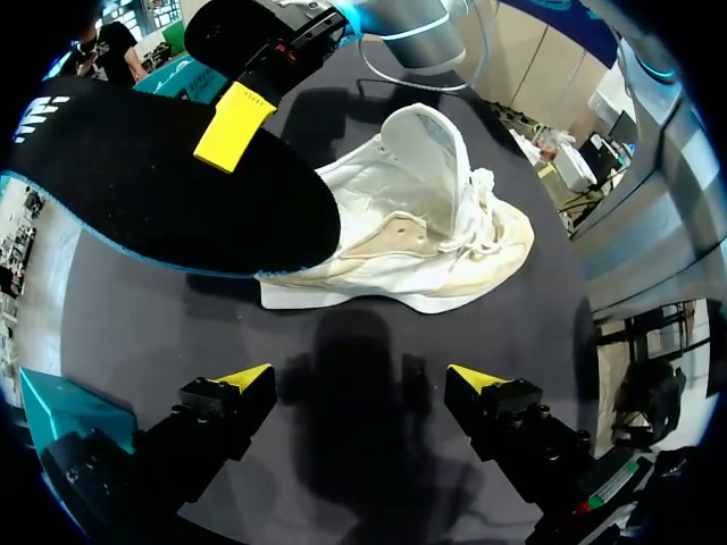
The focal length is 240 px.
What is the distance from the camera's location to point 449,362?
210mm

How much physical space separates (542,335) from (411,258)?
0.700 ft

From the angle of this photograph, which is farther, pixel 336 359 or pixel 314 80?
pixel 314 80

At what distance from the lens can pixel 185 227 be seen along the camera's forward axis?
69 millimetres

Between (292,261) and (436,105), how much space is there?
18.16 inches

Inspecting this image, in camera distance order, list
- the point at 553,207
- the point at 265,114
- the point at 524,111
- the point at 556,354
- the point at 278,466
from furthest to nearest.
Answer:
the point at 524,111, the point at 553,207, the point at 556,354, the point at 278,466, the point at 265,114

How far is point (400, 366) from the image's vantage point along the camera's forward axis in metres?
0.207

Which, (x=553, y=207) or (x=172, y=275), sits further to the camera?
(x=553, y=207)

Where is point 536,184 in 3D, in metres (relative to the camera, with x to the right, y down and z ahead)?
(0.300, -0.160, 0.308)

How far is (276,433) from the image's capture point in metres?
0.179

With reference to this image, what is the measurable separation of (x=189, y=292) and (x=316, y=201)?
20.2cm

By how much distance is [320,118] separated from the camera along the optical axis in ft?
1.076

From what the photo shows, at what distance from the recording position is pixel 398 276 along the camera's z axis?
0.558 feet

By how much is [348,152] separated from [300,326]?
0.235m

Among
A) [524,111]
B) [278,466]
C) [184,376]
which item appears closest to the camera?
[278,466]

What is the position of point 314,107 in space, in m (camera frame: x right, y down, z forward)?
(-0.084, -0.303, 0.343)

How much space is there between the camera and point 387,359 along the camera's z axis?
0.209 meters

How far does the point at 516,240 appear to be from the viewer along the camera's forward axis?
183 millimetres

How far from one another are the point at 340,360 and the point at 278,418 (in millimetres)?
82

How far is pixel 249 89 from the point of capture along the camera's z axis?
7.6 cm

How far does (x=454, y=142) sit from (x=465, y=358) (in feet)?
0.641

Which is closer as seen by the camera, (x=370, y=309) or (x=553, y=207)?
(x=370, y=309)

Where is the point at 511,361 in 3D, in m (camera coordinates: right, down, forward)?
(0.161, 0.090, 0.210)
